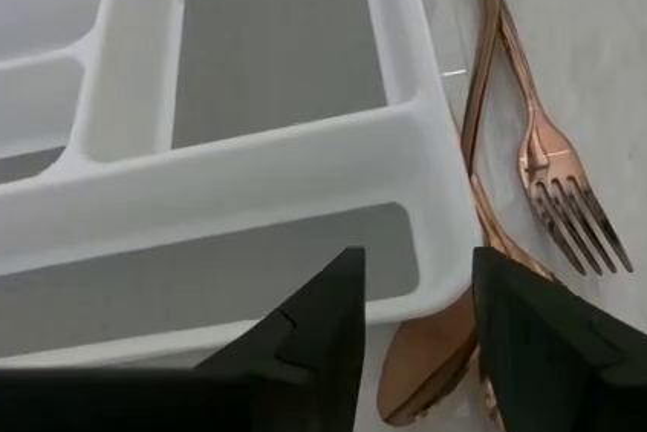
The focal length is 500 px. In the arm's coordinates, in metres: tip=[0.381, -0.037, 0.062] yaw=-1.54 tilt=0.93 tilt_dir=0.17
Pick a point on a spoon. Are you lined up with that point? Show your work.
Spoon: at (427, 354)
Where the gripper would land if lowered straight down: (425, 289)
Error right in the picture ≈ -0.002 m
Error up in the picture ≈ -0.011 m
Picture right, in the arm's axes = (cos(yaw), sin(yaw)) = (cos(-1.54), sin(-1.54)) = (0.031, -1.000)
Picture up, in the arm's axes = (-sin(yaw), cos(yaw)) = (1.000, 0.031)
Move = error right × picture right + error up × picture up = -0.002 × (0.031, -1.000) + (-0.011) × (1.000, 0.031) = (-0.011, 0.002) m
Goal = tip + move = (0.381, -0.037) + (-0.011, 0.002) = (0.370, -0.035) m
Length of the move = √((-0.011)² + 0.002²) = 0.011 m
Lined up (within 0.02 m)? 0.011 < 0.02, so yes
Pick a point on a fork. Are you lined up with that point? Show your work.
Fork: at (578, 216)
Where the gripper would land if lowered straight down: (425, 289)
Error right in the picture ≈ 0.051 m
Error up in the picture ≈ 0.038 m
Picture right, in the arm's axes = (cos(yaw), sin(yaw)) = (cos(-1.54), sin(-1.54)) = (0.031, -1.000)
Picture up, in the arm's axes = (-sin(yaw), cos(yaw)) = (1.000, 0.031)
Move = error right × picture right + error up × picture up = 0.051 × (0.031, -1.000) + 0.038 × (1.000, 0.031) = (0.040, -0.050) m
Goal = tip + move = (0.381, -0.037) + (0.040, -0.050) = (0.421, -0.087) m
Length of the move = √(0.040² + (-0.050)²) = 0.064 m
Lined up (within 0.02 m)? 0.064 ≥ 0.02, so no
